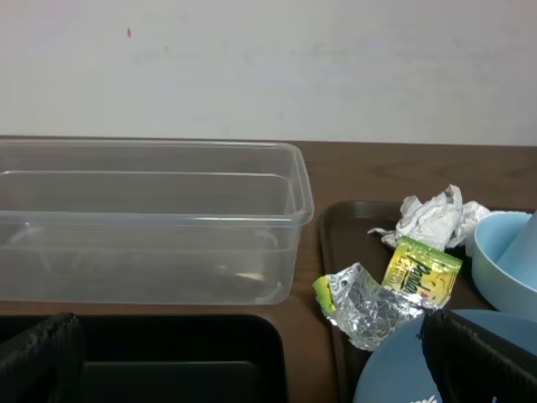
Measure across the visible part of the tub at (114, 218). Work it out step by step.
True size ~ 15.8 cm
Edges: (100, 303), (103, 139)
Size in the image = sqrt((103 - 100)**2 + (303 - 139)**2) = 164 px
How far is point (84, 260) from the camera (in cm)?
29.0
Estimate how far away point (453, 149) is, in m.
0.591
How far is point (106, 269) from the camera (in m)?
0.296
